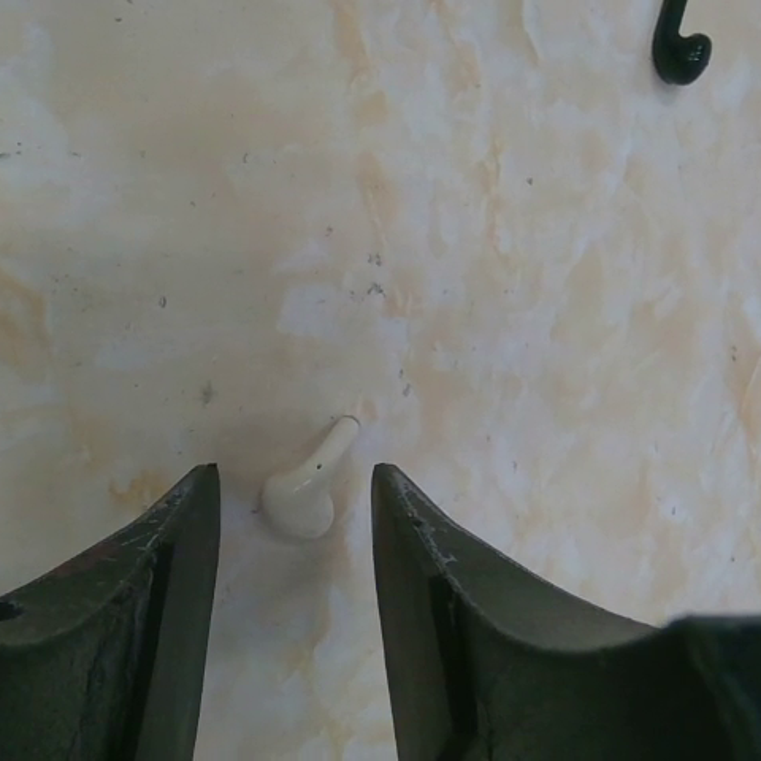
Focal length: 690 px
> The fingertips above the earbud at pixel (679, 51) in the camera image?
No
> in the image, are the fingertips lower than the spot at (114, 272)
Yes
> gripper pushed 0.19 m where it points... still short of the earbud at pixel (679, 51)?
No
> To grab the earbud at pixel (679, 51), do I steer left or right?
Right
